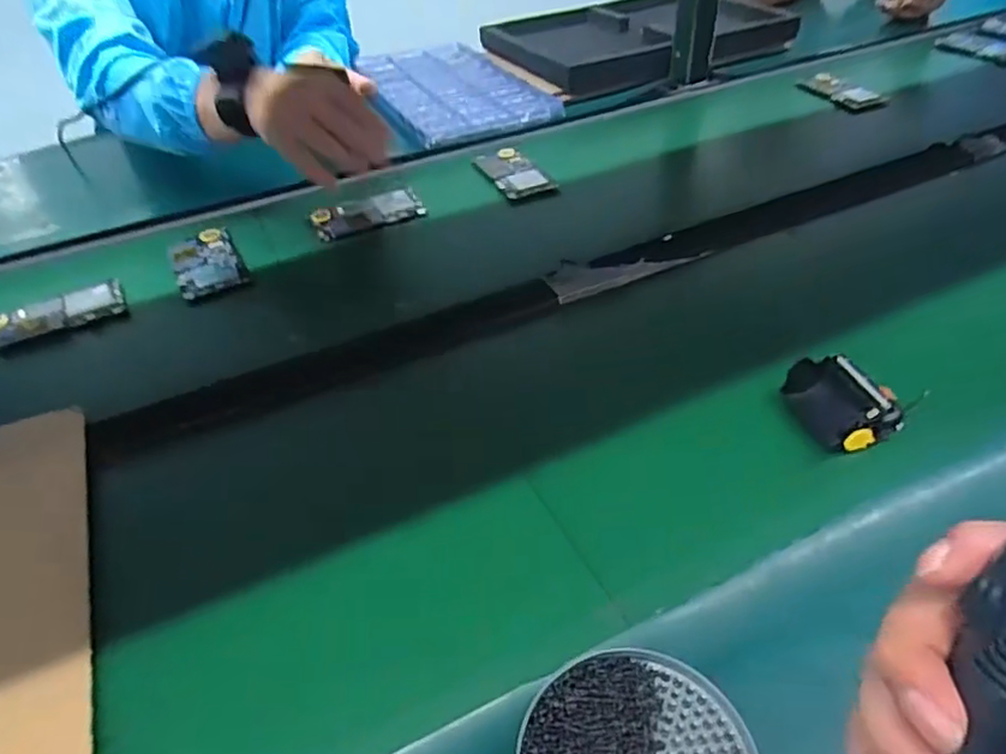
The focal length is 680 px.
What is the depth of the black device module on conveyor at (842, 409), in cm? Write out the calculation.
Opposite edges: (797, 361), (878, 442)
Actual span ≈ 8.4 cm
Span in pixels = sqrt((878 - 797)^2 + (442 - 361)^2) = 115 px
Distance from the camera = focal length * actual span / span in pixels = 680 * 8.4 / 115 = 49.7 cm
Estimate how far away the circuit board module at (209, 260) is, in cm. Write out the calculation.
Opposite edges: (174, 274), (239, 251)
Actual span ≈ 7.1 cm
Span in pixels = sqrt((239 - 174)^2 + (274 - 251)^2) = 69 px
Distance from the camera = focal length * actual span / span in pixels = 680 * 7.1 / 69 = 70.0 cm
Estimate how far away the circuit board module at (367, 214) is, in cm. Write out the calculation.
Opposite edges: (313, 228), (420, 200)
Actual span ≈ 12.4 cm
Span in pixels = sqrt((420 - 313)^2 + (228 - 200)^2) = 111 px
Distance from the camera = focal length * actual span / span in pixels = 680 * 12.4 / 111 = 76.0 cm
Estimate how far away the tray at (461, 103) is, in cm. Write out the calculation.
Opposite edges: (359, 62), (563, 114)
Actual span ≈ 31.8 cm
Span in pixels = sqrt((563 - 359)^2 + (114 - 62)^2) = 211 px
Distance from the camera = focal length * actual span / span in pixels = 680 * 31.8 / 211 = 102.5 cm
